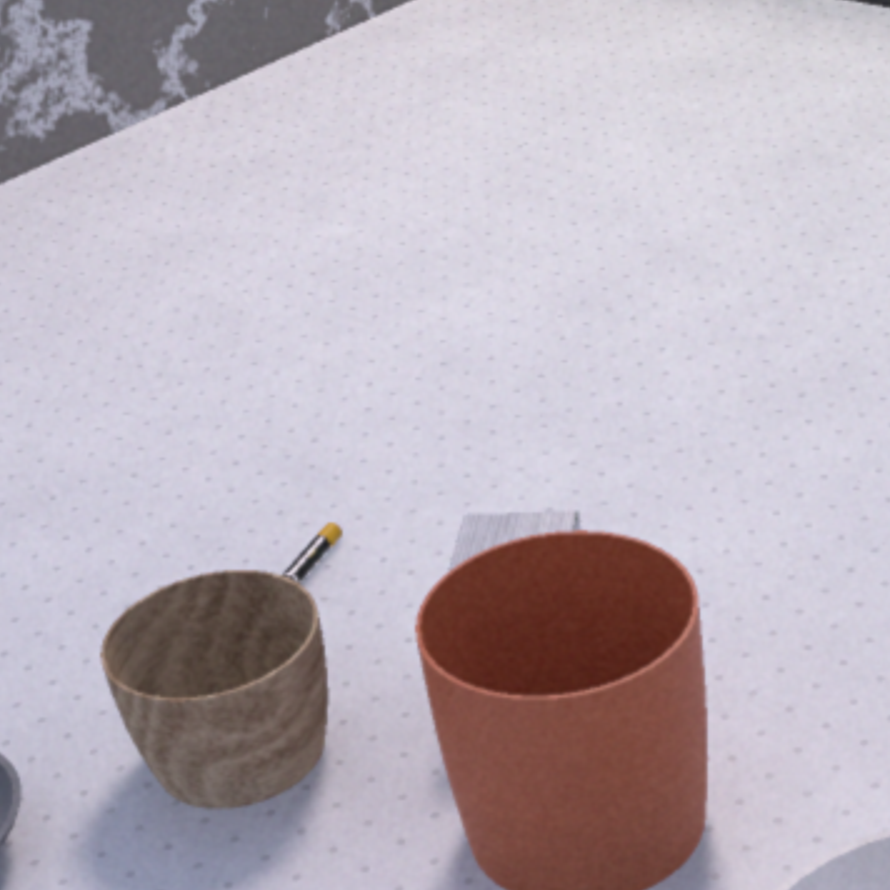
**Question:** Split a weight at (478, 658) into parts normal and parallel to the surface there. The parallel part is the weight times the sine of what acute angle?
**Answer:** Approx. 88°.

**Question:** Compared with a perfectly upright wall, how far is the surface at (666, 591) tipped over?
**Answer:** Approx. 0°.

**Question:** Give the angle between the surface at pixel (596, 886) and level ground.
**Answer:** Approx. 83°.

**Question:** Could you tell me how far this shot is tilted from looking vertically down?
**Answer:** Approx. 60°.

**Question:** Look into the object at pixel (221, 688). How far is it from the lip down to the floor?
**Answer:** Approx. 5.4 cm.

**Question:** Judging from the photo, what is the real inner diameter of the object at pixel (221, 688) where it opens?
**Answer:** Approx. 7.7 cm.

